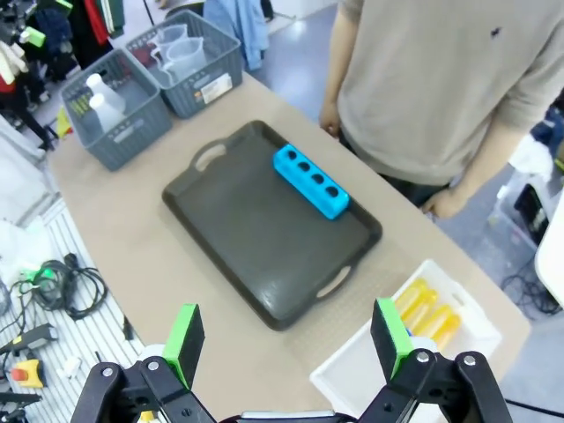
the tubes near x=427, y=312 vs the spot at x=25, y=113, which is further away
The spot at x=25, y=113.
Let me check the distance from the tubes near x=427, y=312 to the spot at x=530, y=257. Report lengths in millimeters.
About 1439 mm apart.
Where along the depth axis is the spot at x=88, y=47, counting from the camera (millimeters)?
The camera is 1374 mm from the spot at x=88, y=47.
